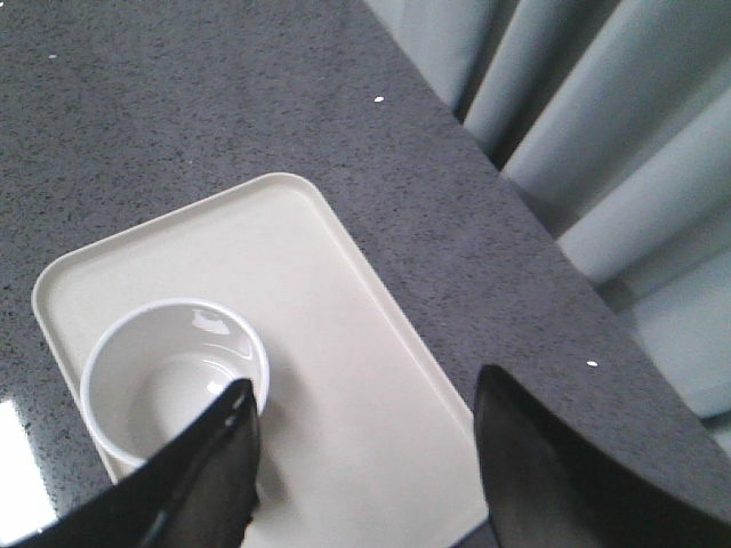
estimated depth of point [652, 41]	355 mm.
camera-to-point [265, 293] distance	421 mm.
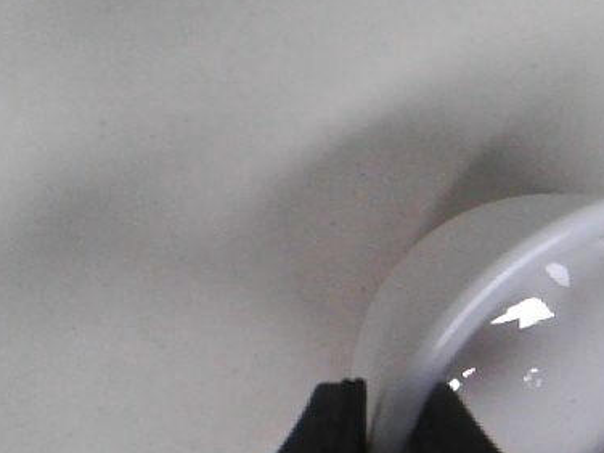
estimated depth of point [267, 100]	188 mm.
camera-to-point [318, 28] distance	188 mm.
